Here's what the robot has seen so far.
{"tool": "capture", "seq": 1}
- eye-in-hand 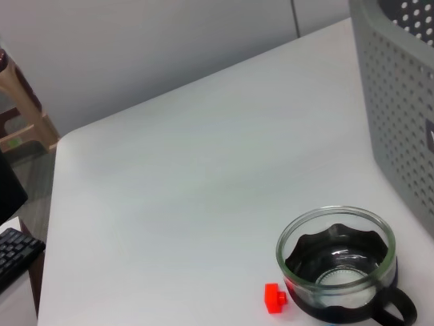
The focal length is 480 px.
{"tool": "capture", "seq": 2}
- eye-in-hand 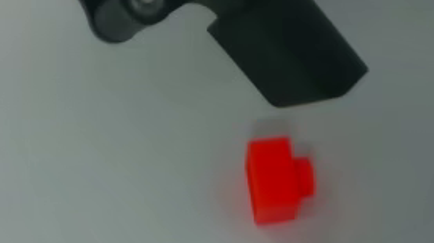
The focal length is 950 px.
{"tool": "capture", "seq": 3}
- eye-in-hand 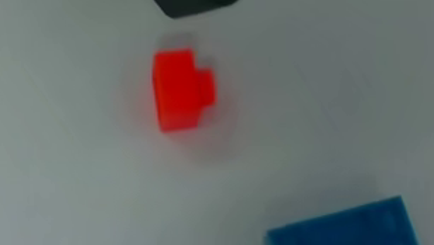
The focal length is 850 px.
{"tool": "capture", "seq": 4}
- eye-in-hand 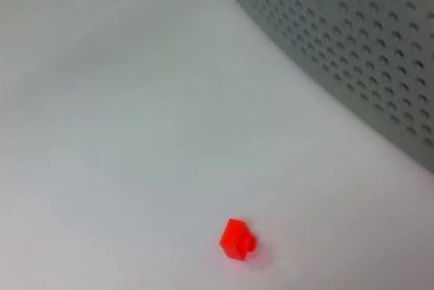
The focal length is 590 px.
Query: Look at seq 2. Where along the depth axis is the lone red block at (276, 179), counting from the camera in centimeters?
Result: 20.7
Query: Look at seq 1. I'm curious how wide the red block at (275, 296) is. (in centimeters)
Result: 1.6
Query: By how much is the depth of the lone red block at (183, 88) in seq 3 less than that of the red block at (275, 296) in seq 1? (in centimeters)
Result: 14.5
